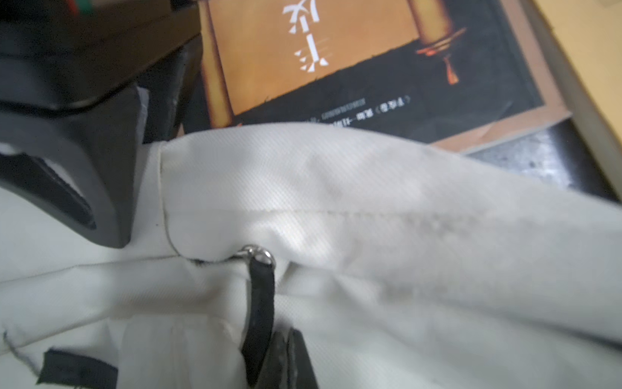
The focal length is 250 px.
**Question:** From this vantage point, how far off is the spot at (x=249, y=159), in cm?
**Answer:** 8.8

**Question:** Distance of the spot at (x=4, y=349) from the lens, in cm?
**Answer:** 9.6

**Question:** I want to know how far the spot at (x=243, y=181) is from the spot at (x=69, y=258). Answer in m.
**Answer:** 0.086

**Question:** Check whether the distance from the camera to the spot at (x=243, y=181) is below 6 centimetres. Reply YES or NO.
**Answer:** NO

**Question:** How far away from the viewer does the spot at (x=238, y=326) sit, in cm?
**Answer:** 9.3

